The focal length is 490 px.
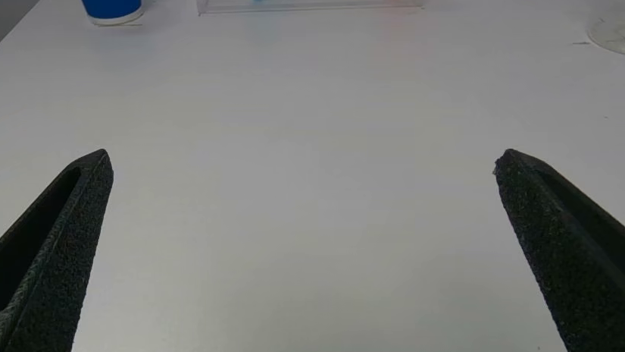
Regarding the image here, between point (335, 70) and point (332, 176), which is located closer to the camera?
point (332, 176)

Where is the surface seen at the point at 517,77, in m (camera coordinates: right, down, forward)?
(0.171, -0.083, 0.429)

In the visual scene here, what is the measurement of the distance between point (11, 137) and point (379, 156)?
0.27m

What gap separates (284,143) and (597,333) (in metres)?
0.28

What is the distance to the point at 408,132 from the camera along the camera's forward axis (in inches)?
14.34

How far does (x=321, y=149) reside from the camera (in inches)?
13.63

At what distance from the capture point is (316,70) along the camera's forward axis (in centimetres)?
43.2

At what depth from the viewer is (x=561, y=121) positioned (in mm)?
380

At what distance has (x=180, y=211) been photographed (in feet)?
0.98

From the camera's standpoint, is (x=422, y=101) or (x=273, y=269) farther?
(x=422, y=101)

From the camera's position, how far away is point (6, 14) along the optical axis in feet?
2.31

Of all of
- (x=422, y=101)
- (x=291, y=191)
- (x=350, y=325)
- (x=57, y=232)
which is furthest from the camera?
(x=422, y=101)

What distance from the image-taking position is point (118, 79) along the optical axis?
0.42 meters

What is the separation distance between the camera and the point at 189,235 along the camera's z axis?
0.927 feet

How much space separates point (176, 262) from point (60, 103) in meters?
0.21

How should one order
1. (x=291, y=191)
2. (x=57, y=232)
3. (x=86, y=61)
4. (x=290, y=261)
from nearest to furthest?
(x=57, y=232)
(x=290, y=261)
(x=291, y=191)
(x=86, y=61)

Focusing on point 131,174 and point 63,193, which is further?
point 131,174

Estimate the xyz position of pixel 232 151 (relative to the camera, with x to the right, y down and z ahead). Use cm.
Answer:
(-5.7, -1.7, 34.2)

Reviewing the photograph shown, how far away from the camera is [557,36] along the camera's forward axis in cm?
48.9

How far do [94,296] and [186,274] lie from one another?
5.0 centimetres

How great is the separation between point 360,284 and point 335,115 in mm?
158

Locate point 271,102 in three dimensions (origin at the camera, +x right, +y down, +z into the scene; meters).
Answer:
(-0.034, -0.059, 0.392)

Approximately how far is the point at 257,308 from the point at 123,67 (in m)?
0.29
